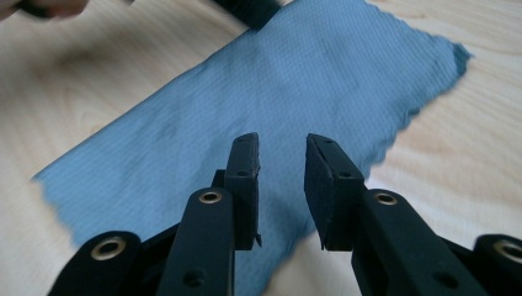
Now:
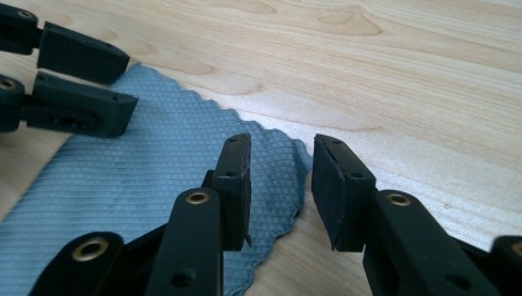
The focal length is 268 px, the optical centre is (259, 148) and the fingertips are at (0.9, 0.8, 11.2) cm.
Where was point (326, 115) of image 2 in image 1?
[477, 39]
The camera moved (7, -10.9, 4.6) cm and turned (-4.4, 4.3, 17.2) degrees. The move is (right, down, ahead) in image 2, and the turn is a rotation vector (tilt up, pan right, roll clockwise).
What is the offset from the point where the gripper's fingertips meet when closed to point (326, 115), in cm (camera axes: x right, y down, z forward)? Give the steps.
In image 1: (477, 39)
Lens distortion: small
Corrected for the turn = (477, 39) rotated by (4.4, -4.3, -17.2) degrees = (410, -36)
Parallax in y = -36 - 115 = -151 px
Pixels from centre = -36 - 148 = -184 px
Depth = (focal length * move down - pixels from centre * move ahead) / parallax = (268 * (-10.9) - (-184) * 4.6) / (-151) = (-2921.2 - (-846.4)) / (-151) = -2074.8 / (-151) = 13.7 cm
Right of the camera = (x - centre x) * depth / focal length = (326 - 259) * 13.7 / 268 = 3.4 cm
Down from the camera = (y - centre y) * depth / focal length = (115 - 148) * 13.7 / 268 = -1.7 cm
From the fingertips = (right, down, depth) - fingertips = (3.4, -1.7, 13.7) - (0.9, 0.8, 11.2) = (2.5, -2.5, 2.5) cm
Between the fingers? no
